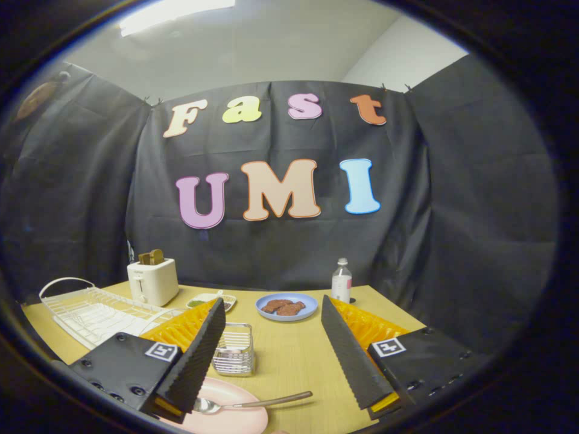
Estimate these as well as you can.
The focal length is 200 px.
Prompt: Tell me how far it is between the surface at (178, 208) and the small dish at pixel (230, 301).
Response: 647 mm.

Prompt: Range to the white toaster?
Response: 502 mm.

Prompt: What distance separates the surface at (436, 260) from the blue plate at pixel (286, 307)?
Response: 744 mm.

